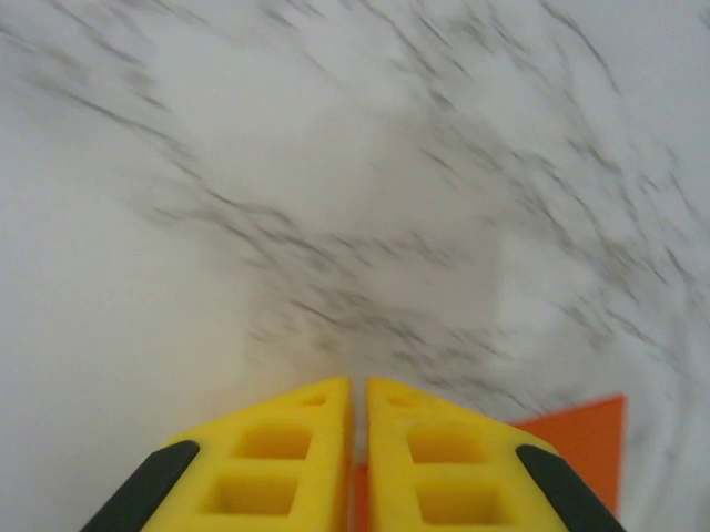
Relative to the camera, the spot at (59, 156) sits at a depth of 6.8 cm.
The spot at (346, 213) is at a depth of 9.0 cm.
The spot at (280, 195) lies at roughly 8.4 cm from the camera.
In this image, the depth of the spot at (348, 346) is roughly 9.3 cm.
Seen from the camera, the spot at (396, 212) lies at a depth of 9.5 cm.
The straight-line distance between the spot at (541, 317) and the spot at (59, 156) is 11.4 cm.
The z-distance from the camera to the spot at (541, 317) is 11.8 cm.
